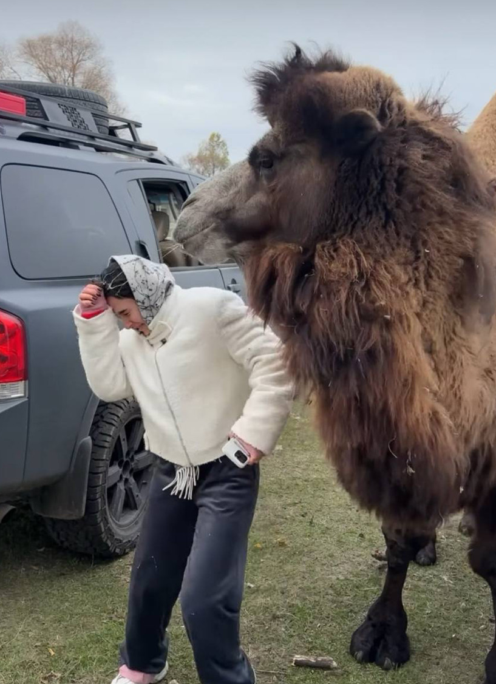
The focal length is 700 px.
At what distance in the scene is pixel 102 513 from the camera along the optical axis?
3.97 metres

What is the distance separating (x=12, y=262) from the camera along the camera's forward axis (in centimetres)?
347

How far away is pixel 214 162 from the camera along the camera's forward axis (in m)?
40.3

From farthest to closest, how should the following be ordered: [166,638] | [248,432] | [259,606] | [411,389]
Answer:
1. [259,606]
2. [166,638]
3. [248,432]
4. [411,389]

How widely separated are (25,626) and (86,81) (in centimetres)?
1880

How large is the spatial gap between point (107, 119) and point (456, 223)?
14.0ft

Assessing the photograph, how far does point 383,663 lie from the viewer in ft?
10.6

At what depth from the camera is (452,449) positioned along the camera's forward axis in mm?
2083

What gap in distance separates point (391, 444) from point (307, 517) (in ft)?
9.56

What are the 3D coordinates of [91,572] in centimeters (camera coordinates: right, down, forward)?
(-93, 136, 413)

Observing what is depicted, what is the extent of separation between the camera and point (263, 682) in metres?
3.16

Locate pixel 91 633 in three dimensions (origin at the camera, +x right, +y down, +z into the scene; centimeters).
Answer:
(-79, 147, 351)

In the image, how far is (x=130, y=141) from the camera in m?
5.43

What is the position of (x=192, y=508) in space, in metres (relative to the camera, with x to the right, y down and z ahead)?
(-0.22, 0.67, 2.82)

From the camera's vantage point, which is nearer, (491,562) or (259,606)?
(491,562)

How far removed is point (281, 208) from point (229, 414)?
34.3 inches

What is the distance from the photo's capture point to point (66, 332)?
3589 mm

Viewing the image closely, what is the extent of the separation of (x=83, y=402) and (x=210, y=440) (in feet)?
4.19

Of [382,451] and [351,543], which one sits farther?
[351,543]

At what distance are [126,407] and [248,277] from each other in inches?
79.7

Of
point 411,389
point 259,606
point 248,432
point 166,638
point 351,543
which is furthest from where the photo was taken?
point 351,543

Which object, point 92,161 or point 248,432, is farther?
point 92,161

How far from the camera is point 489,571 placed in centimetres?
265
